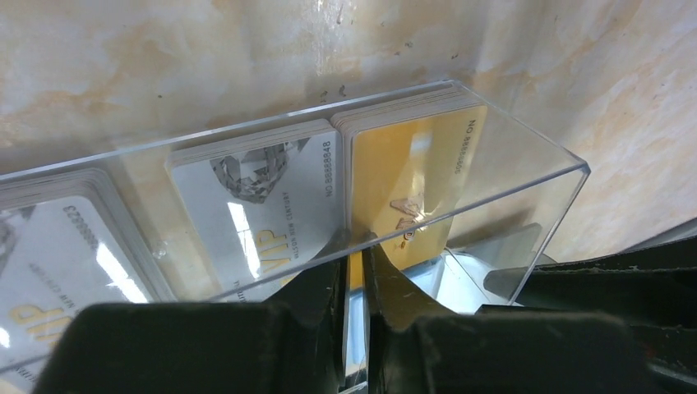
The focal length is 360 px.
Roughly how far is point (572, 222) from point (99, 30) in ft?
1.057

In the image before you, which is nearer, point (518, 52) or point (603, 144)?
point (518, 52)

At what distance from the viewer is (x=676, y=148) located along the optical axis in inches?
11.10

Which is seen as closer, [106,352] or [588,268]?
[106,352]

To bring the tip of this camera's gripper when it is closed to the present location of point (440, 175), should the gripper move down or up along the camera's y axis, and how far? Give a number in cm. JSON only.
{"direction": "up", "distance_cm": 2.8}

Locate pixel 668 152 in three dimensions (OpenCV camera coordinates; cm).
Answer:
(25.0, -3.6, 27.9)

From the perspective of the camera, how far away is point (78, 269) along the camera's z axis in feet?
0.353

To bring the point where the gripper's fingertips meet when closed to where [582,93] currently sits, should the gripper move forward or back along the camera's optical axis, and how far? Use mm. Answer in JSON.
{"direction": "forward", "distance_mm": 34}

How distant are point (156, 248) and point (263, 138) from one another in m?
0.063

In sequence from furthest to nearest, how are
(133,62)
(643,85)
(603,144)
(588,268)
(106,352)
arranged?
(603,144) > (643,85) > (588,268) > (133,62) > (106,352)

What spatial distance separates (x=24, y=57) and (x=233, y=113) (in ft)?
0.164

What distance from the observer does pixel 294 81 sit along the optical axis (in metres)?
0.114

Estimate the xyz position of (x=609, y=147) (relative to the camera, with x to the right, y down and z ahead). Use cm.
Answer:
(16.9, -3.3, 23.3)

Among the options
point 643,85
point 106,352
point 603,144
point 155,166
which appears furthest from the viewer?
point 603,144

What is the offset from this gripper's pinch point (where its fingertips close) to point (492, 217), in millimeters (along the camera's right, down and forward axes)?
(89, -6, 78)

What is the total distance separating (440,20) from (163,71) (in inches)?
3.53

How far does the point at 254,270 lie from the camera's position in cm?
14.4

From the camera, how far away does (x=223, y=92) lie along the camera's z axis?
4.22 inches

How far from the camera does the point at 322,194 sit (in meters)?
0.132

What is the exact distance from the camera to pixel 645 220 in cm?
37.1

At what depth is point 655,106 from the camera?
8.77 inches

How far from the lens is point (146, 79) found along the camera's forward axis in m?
0.096

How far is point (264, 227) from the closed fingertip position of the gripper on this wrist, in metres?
0.039

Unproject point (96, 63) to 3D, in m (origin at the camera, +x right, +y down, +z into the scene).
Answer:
(-0.066, -0.034, 0.089)

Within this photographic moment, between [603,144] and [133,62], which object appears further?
[603,144]

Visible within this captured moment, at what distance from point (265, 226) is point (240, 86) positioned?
0.050m

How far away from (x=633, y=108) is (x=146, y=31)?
0.255 metres
